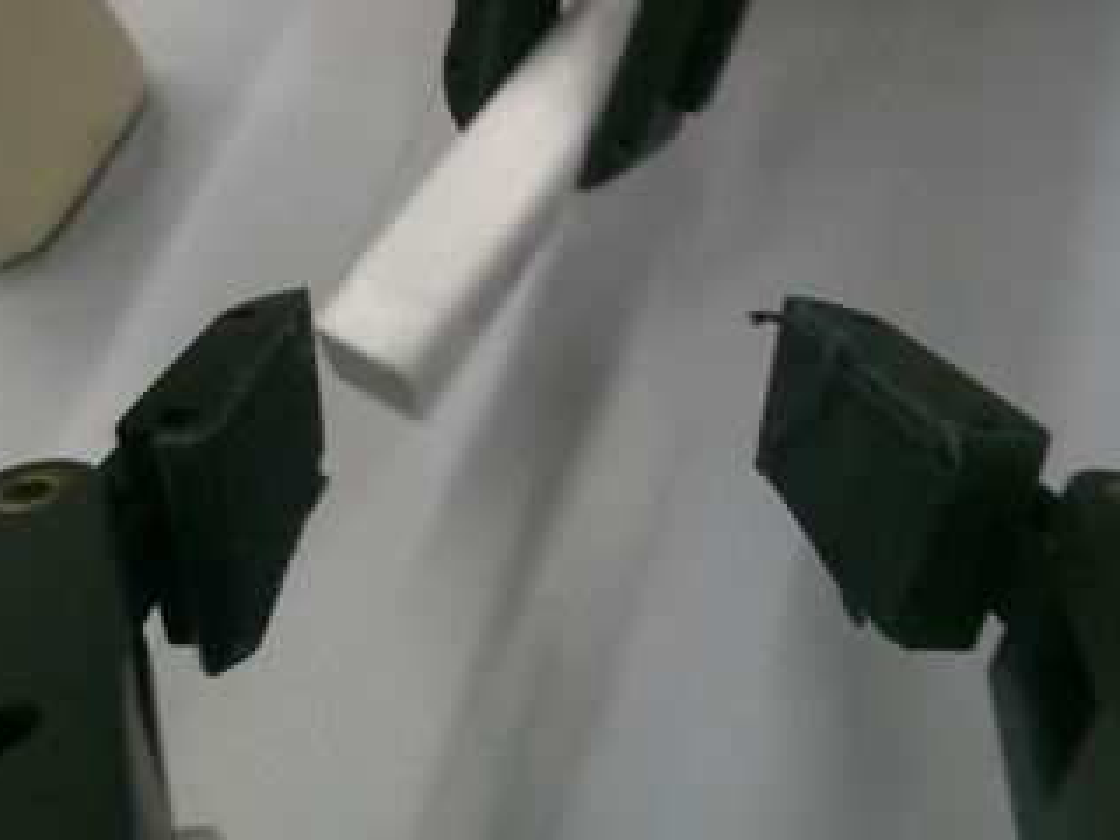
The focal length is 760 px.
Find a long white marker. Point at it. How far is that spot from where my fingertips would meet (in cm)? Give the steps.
Where the fingertips would meet: pixel (527, 387), depth ≈ 10.8 cm
Long white marker: pixel (407, 313), depth ≈ 11.7 cm
Forward = object depth − fingertip depth = 11.7 − 10.8 = 0.9 cm
Right of the fingertips ≈ -1.8 cm
Down from the fingertips ≈ -1.2 cm
Distance = √(forward² + right² + down²) = √(0.9² + (-1.8)² + (-1.2)²) = 2.3 cm
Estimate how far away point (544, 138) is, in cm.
13.0
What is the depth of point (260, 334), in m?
0.093
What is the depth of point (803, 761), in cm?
13.9
